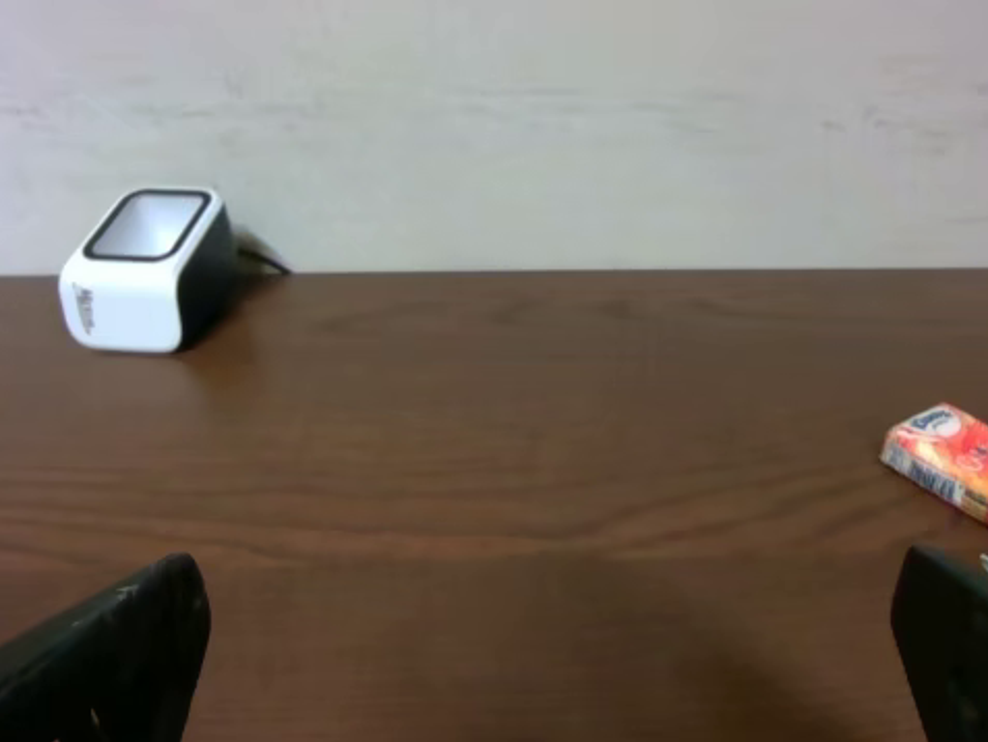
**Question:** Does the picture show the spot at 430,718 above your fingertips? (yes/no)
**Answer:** no

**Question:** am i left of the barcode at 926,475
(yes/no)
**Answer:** yes

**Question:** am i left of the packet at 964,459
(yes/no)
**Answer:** yes

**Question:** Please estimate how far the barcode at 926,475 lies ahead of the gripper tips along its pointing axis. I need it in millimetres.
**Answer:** 233

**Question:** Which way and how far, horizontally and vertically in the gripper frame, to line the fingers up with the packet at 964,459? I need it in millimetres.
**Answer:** 222 right, 118 down

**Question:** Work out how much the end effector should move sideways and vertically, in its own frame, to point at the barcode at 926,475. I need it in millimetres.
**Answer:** 206 right, 129 down

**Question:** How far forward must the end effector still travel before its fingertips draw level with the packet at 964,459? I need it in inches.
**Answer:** 9.1

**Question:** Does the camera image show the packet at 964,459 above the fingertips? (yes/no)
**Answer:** yes

